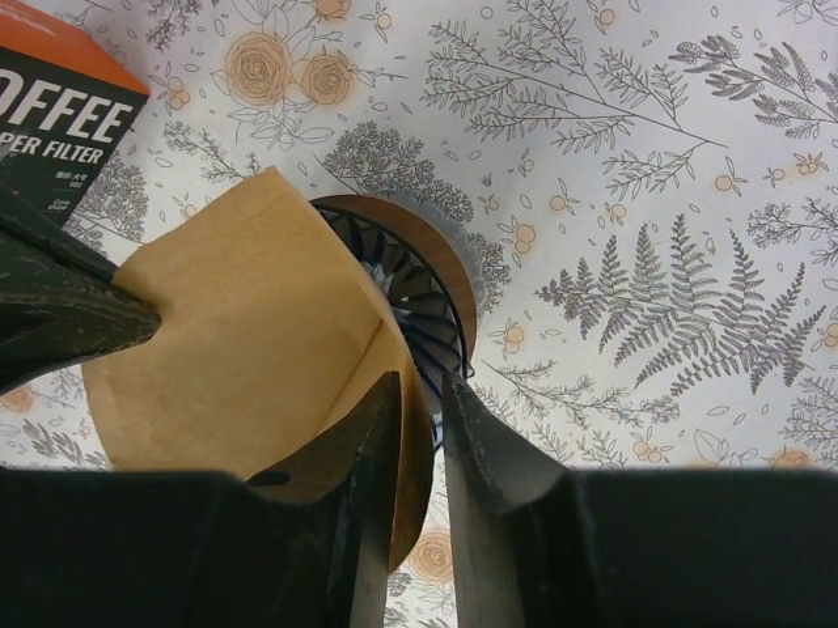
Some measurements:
The brown paper coffee filter located at [278, 334] sits 4.5 centimeters from the gripper's fingertips.
